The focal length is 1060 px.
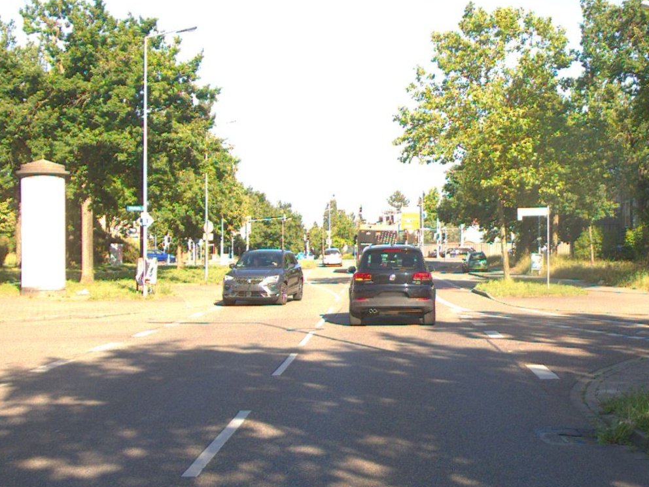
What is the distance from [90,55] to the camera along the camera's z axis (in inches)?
1562

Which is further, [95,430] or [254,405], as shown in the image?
[254,405]

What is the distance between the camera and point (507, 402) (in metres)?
11.0

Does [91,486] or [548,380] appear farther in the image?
[548,380]

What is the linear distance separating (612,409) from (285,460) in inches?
154

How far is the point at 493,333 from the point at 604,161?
2365 centimetres

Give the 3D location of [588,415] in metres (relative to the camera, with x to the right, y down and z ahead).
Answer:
(2.61, 1.63, 10.28)

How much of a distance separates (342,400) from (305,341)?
24.8 feet

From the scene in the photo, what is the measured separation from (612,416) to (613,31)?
29.4 m

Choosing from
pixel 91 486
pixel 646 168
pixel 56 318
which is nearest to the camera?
pixel 91 486

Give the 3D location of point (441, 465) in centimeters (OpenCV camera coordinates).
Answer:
(88, 158, 783)

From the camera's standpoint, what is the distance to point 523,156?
38441mm

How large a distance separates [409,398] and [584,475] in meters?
4.04

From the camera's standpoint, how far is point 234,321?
993 inches

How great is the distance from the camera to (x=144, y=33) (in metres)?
43.2

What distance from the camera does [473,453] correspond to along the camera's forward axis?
27.0 feet

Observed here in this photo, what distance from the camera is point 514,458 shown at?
8.10 m

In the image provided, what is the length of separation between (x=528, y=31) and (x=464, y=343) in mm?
25963

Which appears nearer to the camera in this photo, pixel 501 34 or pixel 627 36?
pixel 627 36

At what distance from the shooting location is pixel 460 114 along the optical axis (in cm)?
3982

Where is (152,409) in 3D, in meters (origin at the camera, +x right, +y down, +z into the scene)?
(-1.76, 1.62, 11.01)

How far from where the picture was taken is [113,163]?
44641mm

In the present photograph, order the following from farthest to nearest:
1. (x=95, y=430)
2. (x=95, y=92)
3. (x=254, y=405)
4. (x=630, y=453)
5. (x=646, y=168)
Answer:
(x=646, y=168) → (x=95, y=92) → (x=254, y=405) → (x=95, y=430) → (x=630, y=453)
